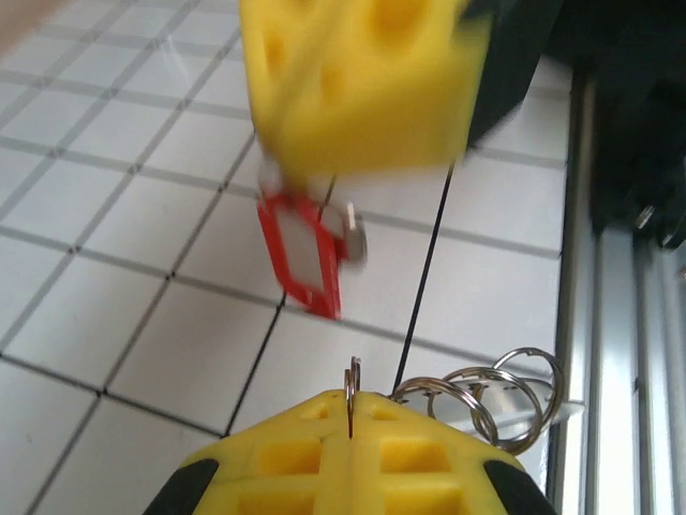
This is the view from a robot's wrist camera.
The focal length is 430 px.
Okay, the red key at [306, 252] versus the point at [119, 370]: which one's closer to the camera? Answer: the red key at [306, 252]
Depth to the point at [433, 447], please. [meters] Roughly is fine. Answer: approx. 0.07 m
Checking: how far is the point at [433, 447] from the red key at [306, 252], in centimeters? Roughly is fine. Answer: approx. 5 cm
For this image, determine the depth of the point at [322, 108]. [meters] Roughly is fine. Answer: approx. 0.07 m
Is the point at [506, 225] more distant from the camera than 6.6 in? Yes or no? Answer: yes
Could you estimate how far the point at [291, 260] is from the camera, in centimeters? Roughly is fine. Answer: approx. 10 cm
